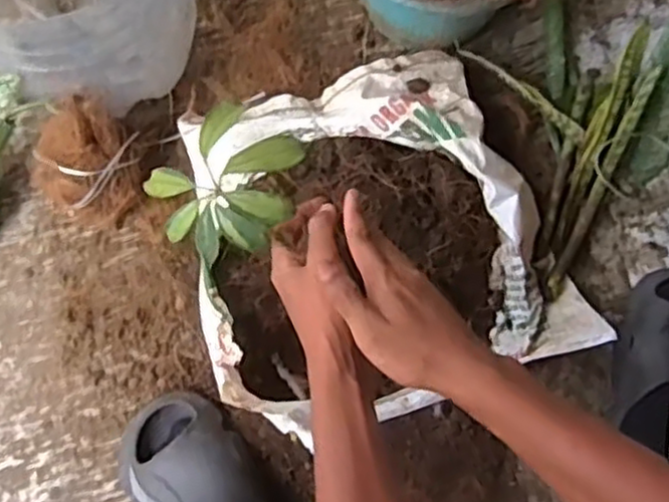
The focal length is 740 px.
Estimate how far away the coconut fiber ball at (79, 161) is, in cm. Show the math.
Opposite edges: (87, 94), (88, 226)
Physical span ~ 14.2 cm
Span in pixels = sqrt((88 - 87)**2 + (226 - 94)**2) = 132 px
Distance = focal length * physical span / span in pixels = 740 * 14.2 / 132 = 79.6 cm
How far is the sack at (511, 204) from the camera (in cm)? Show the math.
Opposite edges: (198, 306), (531, 188)
Physical span ~ 38.3 cm
Span in pixels = sqrt((531 - 198)**2 + (306 - 188)**2) = 353 px
Distance = focal length * physical span / span in pixels = 740 * 38.3 / 353 = 80.3 cm
